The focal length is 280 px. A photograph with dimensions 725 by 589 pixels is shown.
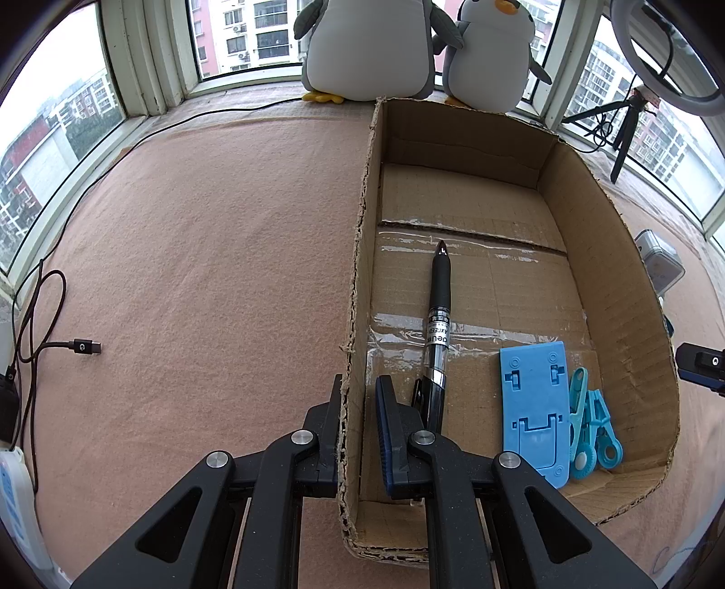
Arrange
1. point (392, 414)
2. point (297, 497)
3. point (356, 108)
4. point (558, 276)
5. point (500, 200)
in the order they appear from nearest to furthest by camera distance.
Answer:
1. point (297, 497)
2. point (392, 414)
3. point (558, 276)
4. point (500, 200)
5. point (356, 108)

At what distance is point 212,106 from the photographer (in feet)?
1.026

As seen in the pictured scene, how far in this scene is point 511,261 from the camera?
0.173m

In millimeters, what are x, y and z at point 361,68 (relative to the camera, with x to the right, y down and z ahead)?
(-3, -292, 248)

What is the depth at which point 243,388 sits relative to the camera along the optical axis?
131 millimetres

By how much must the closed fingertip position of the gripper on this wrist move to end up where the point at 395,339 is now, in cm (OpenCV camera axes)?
(1.7, -1.8, 1.4)

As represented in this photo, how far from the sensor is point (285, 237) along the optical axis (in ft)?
0.582

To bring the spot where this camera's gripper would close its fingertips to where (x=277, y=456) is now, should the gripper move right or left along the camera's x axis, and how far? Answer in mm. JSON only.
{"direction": "left", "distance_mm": 25}

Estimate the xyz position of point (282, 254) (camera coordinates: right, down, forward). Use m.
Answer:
(-0.052, -0.034, 0.170)

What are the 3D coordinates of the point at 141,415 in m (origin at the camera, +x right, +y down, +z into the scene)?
(-0.130, 0.063, 0.116)

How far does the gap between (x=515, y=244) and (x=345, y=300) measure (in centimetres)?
13.1

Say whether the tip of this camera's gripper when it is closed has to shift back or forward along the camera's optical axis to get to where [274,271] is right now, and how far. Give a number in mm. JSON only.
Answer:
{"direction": "forward", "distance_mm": 34}

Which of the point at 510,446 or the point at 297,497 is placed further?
the point at 510,446

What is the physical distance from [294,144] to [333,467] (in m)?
0.272

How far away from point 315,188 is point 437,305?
134mm

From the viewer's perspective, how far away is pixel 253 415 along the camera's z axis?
0.125 meters

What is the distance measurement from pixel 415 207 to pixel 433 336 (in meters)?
0.103

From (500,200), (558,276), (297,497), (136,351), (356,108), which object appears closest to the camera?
(297,497)

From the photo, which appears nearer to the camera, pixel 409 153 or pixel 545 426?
pixel 545 426

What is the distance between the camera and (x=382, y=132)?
0.191 metres

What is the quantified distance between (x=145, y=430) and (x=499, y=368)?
0.205 metres

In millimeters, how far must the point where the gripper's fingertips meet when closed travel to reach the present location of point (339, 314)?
41

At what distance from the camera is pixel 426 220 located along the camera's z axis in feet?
0.601

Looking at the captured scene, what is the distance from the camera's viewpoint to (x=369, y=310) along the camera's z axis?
14.5 centimetres

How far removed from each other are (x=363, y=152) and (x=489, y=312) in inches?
7.18

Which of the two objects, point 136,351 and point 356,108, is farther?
point 356,108

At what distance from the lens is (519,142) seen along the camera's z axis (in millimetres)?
181
